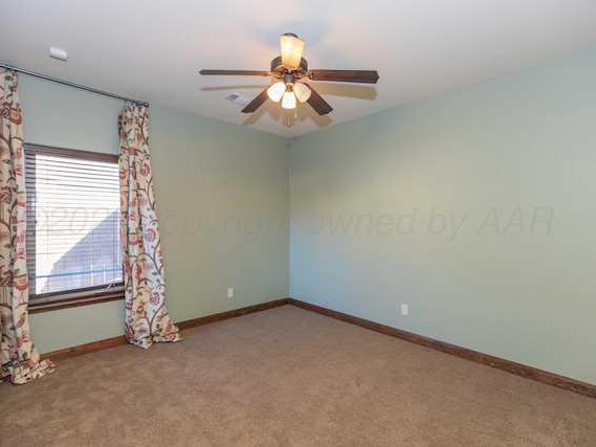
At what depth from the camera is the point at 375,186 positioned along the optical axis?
3.87m

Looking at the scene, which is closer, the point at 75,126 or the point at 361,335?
the point at 75,126

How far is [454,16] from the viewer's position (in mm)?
2092

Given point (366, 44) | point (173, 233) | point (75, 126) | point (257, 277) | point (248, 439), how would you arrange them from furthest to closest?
point (257, 277)
point (173, 233)
point (75, 126)
point (366, 44)
point (248, 439)

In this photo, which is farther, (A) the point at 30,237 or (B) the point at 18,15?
(A) the point at 30,237

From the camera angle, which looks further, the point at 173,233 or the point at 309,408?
the point at 173,233

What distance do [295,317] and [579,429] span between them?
2.85 metres

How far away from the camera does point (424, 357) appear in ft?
10.3

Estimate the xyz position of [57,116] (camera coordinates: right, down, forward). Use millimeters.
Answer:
(-2258, -1000, 2884)

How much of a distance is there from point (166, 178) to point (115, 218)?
69 centimetres

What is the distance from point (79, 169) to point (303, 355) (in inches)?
113

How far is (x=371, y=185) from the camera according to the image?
392cm

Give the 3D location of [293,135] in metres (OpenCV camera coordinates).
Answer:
(-0.07, -1.33, 4.80)

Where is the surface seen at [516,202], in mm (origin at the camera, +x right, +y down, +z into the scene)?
(1905, -182, 2844)

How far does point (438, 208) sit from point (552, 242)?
3.17 feet

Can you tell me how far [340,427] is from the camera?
2.05 metres

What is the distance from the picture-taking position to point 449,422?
7.02ft

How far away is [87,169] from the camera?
3.11 meters

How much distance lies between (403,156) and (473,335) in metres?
1.96

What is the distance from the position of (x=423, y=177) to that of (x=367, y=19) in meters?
1.82

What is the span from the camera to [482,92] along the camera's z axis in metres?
3.03

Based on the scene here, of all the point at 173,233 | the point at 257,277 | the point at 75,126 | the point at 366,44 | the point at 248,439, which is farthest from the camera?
the point at 257,277

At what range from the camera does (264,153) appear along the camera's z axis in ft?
15.2
